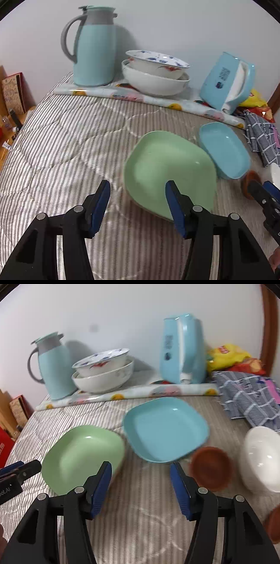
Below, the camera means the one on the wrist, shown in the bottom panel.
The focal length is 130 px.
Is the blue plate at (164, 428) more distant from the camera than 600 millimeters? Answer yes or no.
no
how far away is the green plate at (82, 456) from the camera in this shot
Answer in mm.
229 millimeters
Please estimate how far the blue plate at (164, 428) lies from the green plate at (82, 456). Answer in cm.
16.6 centimeters
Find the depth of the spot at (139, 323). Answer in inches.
14.2 inches
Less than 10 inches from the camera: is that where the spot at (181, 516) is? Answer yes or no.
yes
